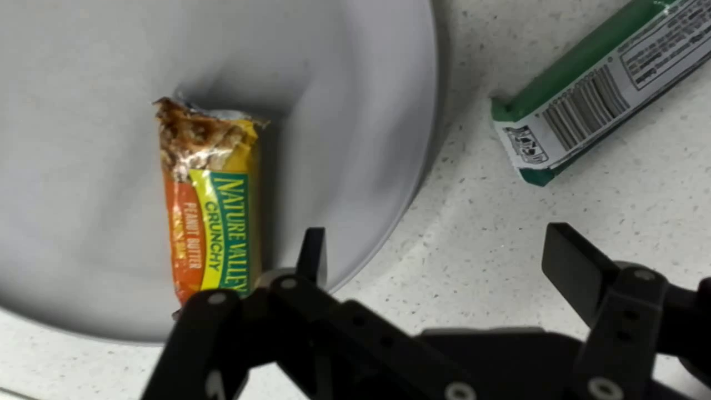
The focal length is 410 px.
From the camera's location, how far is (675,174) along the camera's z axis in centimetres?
22.3

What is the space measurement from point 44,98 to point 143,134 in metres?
0.042

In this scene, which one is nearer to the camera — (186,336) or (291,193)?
(186,336)

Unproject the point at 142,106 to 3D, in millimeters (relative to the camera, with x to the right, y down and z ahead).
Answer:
(-99, -40, 185)

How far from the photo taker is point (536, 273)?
0.802ft

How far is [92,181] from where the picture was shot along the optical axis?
19.7 cm

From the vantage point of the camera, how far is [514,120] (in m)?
0.184

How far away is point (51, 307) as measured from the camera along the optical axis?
214 mm

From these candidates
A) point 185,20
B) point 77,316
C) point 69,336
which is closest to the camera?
point 185,20

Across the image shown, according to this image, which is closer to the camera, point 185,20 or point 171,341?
point 171,341

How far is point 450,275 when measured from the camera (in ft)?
0.790

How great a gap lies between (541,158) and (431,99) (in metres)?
0.061

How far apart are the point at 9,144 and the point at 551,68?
9.93 inches

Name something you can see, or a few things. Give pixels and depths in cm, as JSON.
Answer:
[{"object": "wrapped bar", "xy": [217, 216], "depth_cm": 18.1}]

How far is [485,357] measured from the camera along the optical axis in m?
0.086

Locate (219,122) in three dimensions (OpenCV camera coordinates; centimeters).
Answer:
(-5.8, -3.0, 16.9)

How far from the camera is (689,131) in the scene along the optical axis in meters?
0.213

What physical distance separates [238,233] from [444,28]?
0.132m
